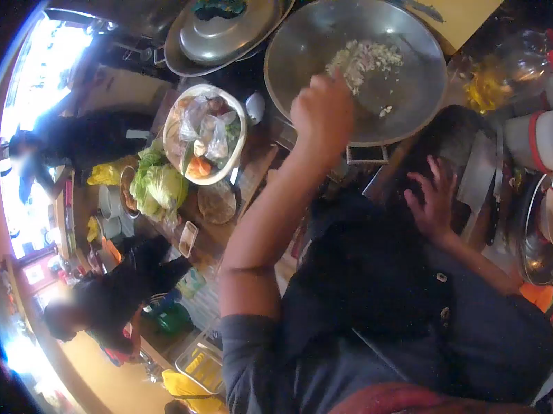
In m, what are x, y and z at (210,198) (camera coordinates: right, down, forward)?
(-0.252, -0.031, 0.783)

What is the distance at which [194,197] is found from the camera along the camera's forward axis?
0.81 metres

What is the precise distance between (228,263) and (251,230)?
0.06 meters

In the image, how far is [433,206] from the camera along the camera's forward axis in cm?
31.7

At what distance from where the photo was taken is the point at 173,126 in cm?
65.8

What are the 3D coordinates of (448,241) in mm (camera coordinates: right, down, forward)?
(321, 65, 300)

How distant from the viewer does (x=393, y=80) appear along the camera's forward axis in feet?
1.28

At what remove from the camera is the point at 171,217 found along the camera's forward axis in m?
0.71

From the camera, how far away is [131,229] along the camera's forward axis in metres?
2.14

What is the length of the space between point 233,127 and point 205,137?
0.10 meters

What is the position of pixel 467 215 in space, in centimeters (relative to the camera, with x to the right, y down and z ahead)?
(39.9, 1.7, 31.3)

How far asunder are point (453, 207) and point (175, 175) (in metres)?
0.81

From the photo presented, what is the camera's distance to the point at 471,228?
0.31m

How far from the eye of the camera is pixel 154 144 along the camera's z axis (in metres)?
0.75

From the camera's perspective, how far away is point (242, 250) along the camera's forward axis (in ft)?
0.95
